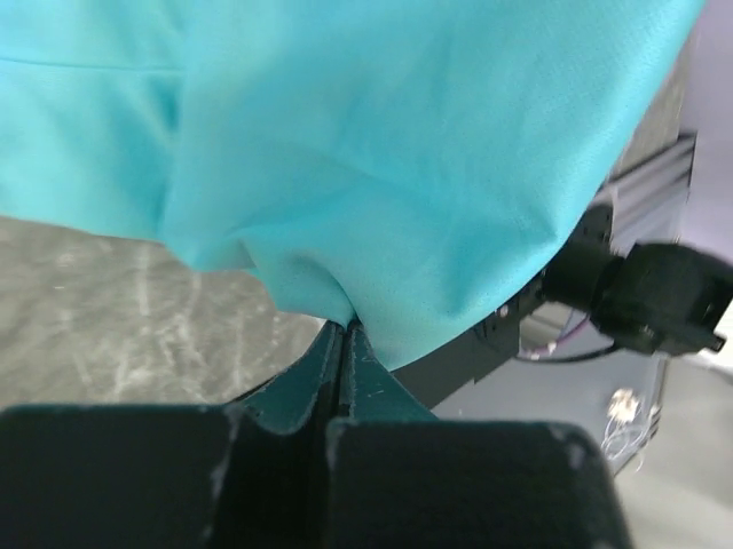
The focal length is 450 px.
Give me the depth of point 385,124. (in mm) Approximately 162 mm
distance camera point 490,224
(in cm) Approximately 13.4 cm
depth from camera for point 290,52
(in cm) Approximately 19.1 cm
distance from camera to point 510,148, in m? Approximately 0.131 m
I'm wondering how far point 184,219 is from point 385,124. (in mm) Approximately 115 mm
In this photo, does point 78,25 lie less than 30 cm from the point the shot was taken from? Yes
